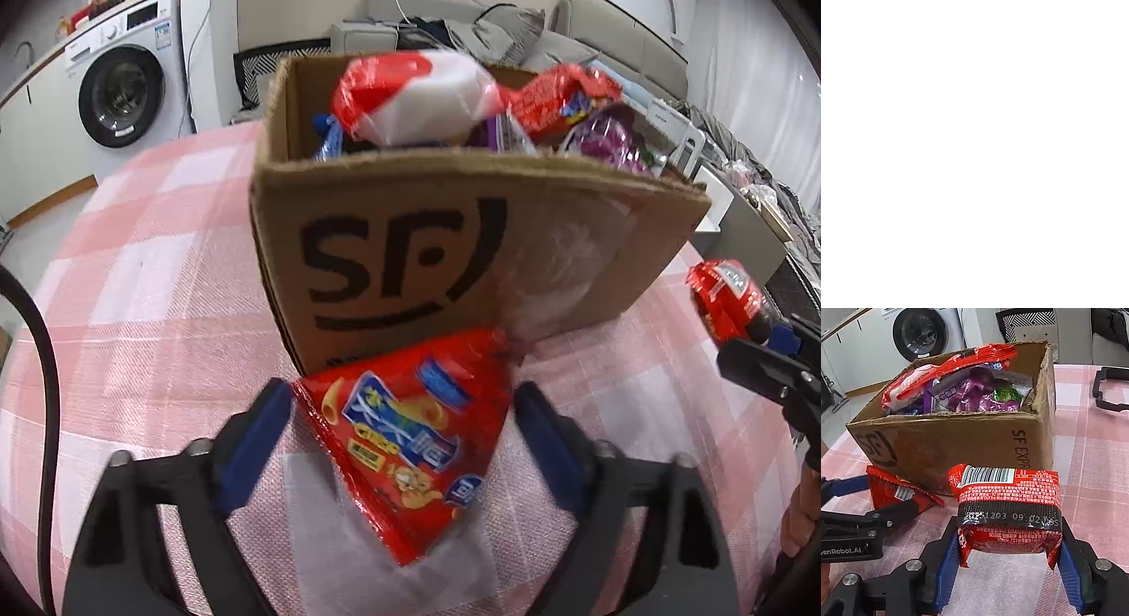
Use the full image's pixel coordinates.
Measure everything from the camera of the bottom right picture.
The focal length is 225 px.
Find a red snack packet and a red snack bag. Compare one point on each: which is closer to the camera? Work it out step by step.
Red snack packet: at (1008, 504), depth ≈ 9.8 cm
Red snack bag: at (888, 489), depth ≈ 19.6 cm
Comparison: 9.8 < 19.6
Closer: red snack packet
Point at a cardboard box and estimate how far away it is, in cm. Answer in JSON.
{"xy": [954, 442], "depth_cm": 17.8}
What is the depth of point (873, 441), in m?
0.20
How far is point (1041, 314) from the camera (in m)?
1.59
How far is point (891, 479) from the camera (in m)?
0.19
